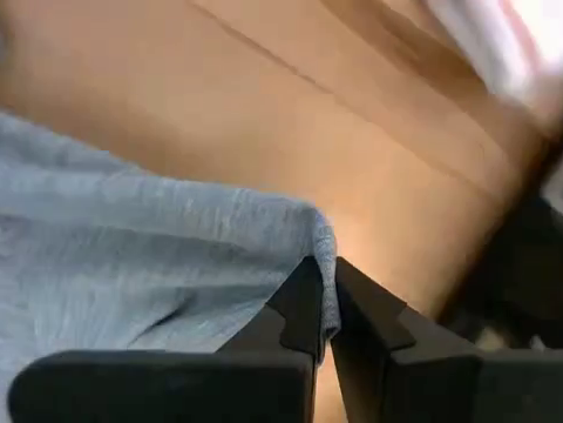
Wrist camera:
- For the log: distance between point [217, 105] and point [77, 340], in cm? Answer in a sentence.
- Point [217, 105] and point [77, 340] are 12.4 cm apart.
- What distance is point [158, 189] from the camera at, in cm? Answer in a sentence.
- The picture puts point [158, 189] at a depth of 15.6 cm.
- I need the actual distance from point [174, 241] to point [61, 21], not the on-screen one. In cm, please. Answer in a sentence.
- Point [174, 241] and point [61, 21] are 10.6 cm apart.
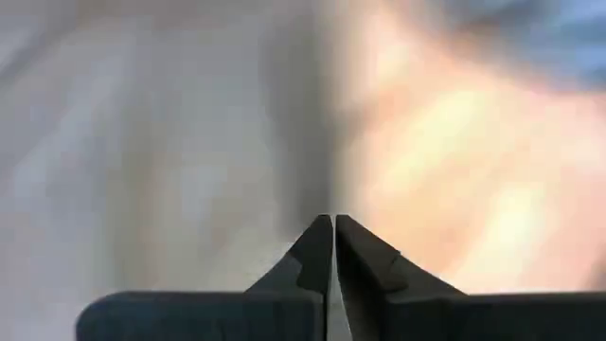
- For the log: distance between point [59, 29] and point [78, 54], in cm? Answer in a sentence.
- Point [59, 29] and point [78, 54] are 1.3 cm apart.
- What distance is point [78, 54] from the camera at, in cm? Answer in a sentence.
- The picture puts point [78, 54] at a depth of 15.4 cm.
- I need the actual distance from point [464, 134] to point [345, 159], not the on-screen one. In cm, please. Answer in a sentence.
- Point [464, 134] and point [345, 159] are 10.0 cm apart.
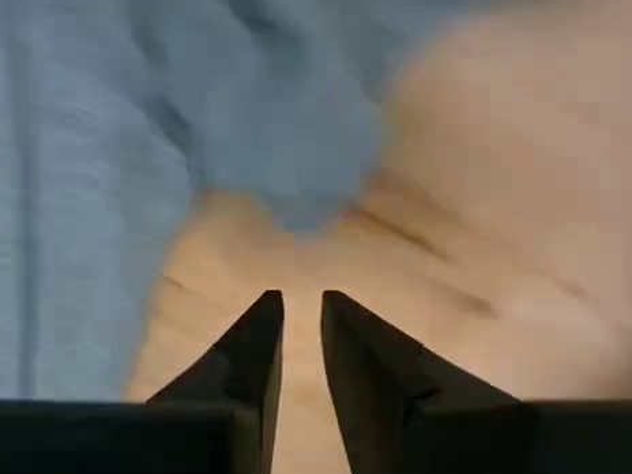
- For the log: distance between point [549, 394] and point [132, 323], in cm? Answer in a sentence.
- Point [549, 394] and point [132, 323] are 16.4 cm apart.
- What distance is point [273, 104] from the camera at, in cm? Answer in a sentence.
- The picture puts point [273, 104] at a depth of 15.0 cm.
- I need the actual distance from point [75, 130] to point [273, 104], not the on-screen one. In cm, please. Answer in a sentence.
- Point [75, 130] and point [273, 104] are 8.2 cm apart.
